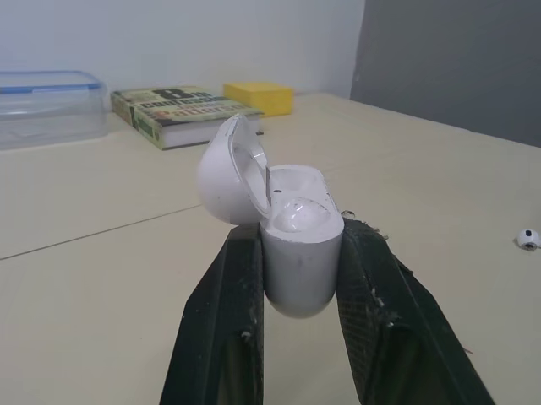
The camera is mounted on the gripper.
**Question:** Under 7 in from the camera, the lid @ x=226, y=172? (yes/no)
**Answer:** yes

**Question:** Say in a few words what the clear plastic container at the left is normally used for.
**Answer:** Storing food or small items

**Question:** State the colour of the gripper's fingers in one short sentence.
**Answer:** The gripper's fingers are black.

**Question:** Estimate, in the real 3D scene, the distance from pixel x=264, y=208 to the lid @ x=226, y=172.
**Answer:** Roughly 0.5 in.

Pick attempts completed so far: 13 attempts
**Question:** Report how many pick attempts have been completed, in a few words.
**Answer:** 13 attempts

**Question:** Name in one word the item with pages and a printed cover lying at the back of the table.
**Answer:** Book

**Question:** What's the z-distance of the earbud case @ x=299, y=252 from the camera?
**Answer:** 2.9 in from the camera.

